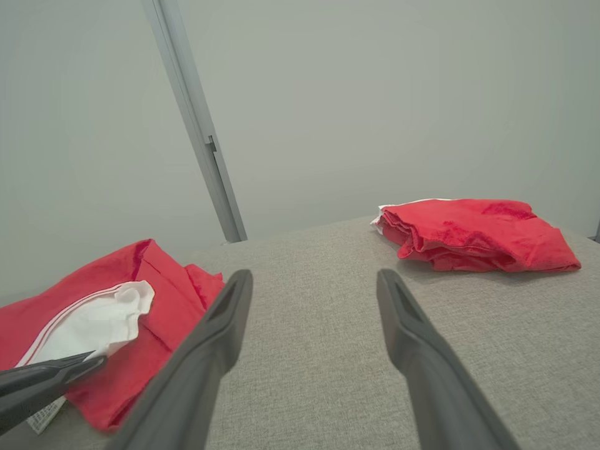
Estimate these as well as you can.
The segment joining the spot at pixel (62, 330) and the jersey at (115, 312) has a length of 0.049 m.
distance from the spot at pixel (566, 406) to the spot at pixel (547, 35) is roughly 0.769 m
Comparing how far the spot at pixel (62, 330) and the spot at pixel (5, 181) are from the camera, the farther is the spot at pixel (5, 181).
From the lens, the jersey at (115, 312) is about 0.278 m away.
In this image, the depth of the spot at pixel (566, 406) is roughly 0.167 m.
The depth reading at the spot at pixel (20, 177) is 0.727 m.
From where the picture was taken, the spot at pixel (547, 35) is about 0.632 m away.
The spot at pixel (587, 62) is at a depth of 0.648 m.
